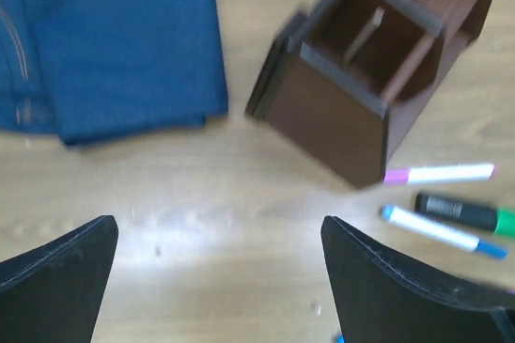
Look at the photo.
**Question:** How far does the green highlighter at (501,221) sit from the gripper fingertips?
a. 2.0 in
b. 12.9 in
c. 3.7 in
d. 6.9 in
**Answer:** b

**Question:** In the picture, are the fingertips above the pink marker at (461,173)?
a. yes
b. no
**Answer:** b

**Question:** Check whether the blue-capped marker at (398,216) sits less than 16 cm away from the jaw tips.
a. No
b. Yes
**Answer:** a

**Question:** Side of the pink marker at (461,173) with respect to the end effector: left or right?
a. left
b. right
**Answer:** b

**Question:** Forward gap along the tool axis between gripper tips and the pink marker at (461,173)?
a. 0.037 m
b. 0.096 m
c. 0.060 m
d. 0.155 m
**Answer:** d

